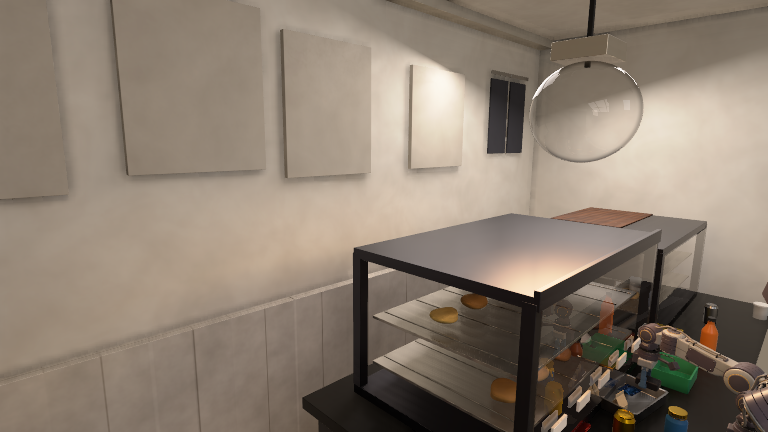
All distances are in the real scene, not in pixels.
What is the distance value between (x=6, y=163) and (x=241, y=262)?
98.3cm

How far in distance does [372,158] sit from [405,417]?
5.078 ft

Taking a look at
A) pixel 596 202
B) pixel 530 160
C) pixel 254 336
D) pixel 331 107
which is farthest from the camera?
pixel 530 160

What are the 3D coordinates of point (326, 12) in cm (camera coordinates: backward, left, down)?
(-230.9, 30.8, -109.0)

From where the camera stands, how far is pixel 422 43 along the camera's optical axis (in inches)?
112.76

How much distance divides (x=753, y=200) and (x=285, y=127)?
3226mm

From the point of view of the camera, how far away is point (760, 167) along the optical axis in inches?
117.44

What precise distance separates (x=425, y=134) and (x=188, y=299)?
179.5 cm

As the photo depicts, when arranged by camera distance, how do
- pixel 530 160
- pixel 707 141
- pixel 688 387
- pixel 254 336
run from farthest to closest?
1. pixel 530 160
2. pixel 707 141
3. pixel 254 336
4. pixel 688 387

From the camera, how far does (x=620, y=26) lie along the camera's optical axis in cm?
339.5

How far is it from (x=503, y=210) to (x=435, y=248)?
7.709ft

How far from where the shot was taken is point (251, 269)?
86.34 inches

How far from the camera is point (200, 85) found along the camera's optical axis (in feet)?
6.128

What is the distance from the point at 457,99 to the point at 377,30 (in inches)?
33.58

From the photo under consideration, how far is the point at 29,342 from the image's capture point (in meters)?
1.592

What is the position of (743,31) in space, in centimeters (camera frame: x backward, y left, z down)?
(-296.4, -247.1, -126.8)

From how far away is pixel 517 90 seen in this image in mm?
3745

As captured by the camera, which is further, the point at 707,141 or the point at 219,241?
the point at 707,141

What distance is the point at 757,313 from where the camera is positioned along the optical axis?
2.616m

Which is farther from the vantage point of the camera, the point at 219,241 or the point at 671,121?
the point at 671,121

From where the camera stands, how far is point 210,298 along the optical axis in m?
2.060

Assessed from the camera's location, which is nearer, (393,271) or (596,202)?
(393,271)

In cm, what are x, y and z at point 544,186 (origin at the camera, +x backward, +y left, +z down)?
(-410.1, -152.6, -28.0)
